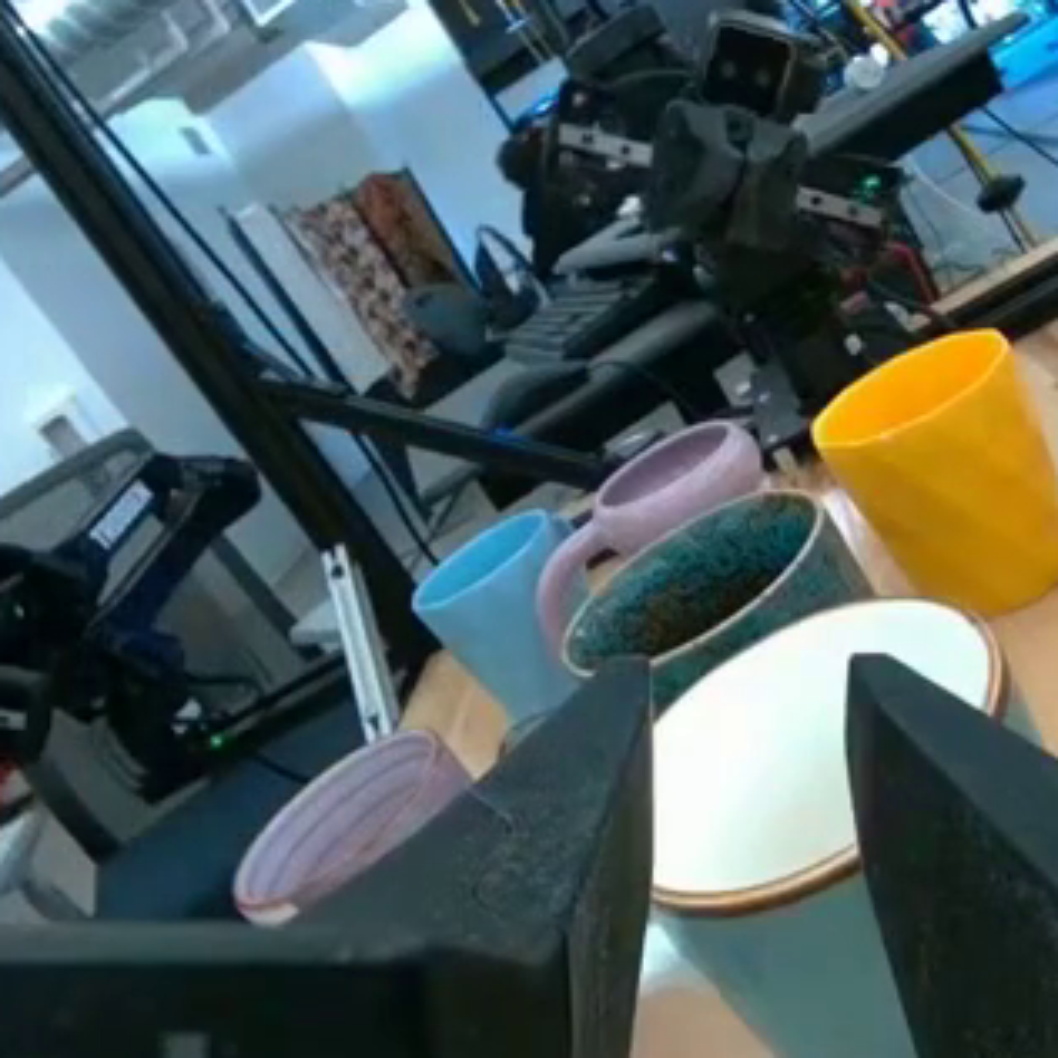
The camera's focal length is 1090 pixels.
Input: Which direction should a lid resting on the orange mug at (929, 440) be shifted in the image to cover the lilac mug at (701, 467) instead, right or left?
Output: left
Input: When the wrist drifts left in the image from above the lilac mug at (701, 467), is it going away from or toward the orange mug at (929, 440)?
Output: away from
